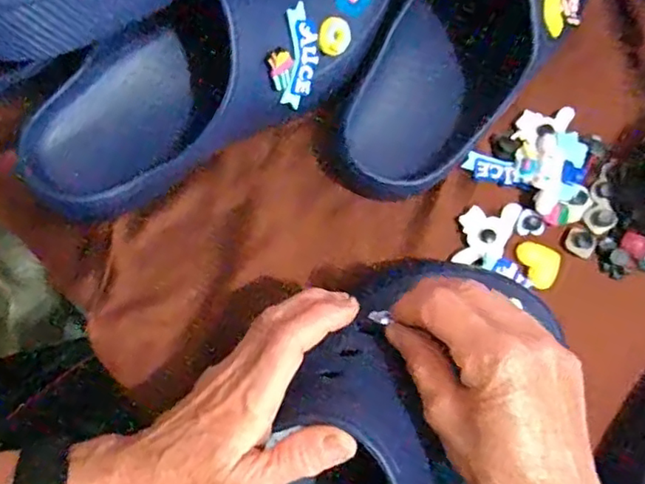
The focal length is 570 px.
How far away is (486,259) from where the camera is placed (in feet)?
1.363

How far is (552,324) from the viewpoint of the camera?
0.364 meters

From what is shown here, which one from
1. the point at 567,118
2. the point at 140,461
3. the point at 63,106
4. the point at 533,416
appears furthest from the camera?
the point at 567,118

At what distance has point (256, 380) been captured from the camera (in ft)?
0.963

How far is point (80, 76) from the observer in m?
0.362

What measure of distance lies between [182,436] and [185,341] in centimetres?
9.4

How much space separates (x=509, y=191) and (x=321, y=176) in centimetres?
13.7

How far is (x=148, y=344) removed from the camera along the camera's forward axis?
0.371 m

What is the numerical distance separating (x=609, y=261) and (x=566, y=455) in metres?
0.203

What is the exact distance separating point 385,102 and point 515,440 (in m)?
0.235

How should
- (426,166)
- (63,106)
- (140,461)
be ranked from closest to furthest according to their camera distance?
(140,461), (63,106), (426,166)

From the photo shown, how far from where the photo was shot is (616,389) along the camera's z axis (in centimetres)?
42.9

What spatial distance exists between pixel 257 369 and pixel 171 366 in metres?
0.103

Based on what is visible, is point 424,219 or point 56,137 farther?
point 424,219

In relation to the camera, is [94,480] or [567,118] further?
[567,118]

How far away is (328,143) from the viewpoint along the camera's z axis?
0.413 meters

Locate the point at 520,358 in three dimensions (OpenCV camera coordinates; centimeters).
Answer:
(8.3, 5.0, 26.7)

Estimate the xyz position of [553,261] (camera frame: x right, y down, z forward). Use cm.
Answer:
(15.5, 1.2, 42.6)

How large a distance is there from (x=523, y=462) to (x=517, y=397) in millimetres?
27

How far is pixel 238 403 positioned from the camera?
11.49 inches

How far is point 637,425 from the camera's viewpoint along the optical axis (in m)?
0.402

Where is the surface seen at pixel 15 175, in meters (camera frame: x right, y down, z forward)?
(-0.213, -0.046, 0.368)

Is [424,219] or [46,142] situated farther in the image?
[424,219]
